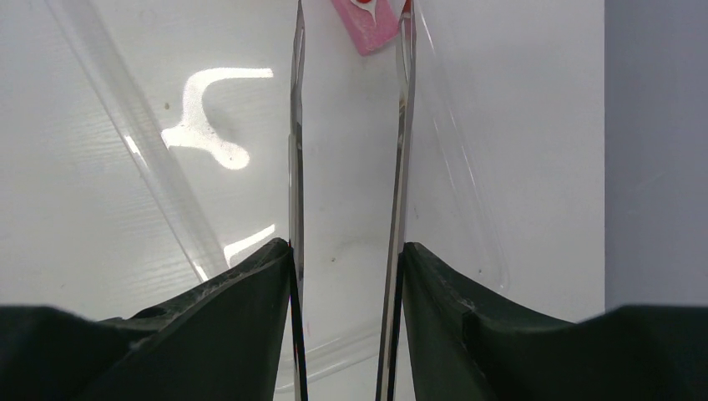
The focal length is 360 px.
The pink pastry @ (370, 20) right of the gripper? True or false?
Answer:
true
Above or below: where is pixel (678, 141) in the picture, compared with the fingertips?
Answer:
above
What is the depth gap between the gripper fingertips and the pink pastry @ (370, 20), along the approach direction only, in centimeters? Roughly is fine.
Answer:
roughly 18 centimeters
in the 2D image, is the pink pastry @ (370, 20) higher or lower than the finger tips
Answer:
higher
